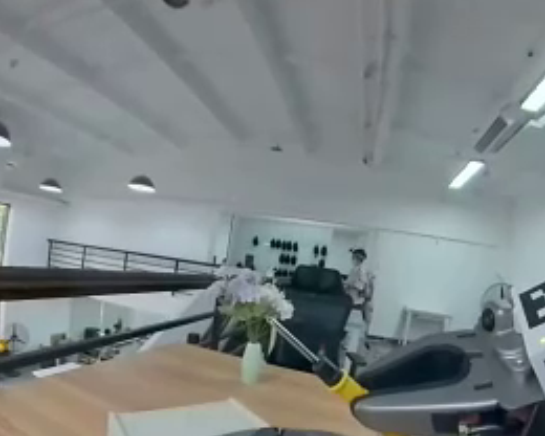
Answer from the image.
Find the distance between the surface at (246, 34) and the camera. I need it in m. I'd say 3.557m.
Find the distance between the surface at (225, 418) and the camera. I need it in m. I'd say 0.495m.
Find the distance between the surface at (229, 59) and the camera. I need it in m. I'd say 4.083m.
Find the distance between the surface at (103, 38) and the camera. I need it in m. I'd say 3.691m.
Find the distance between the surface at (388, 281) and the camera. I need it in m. I'd say 5.287m.
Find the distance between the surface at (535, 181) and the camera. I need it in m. I'd say 4.438m.
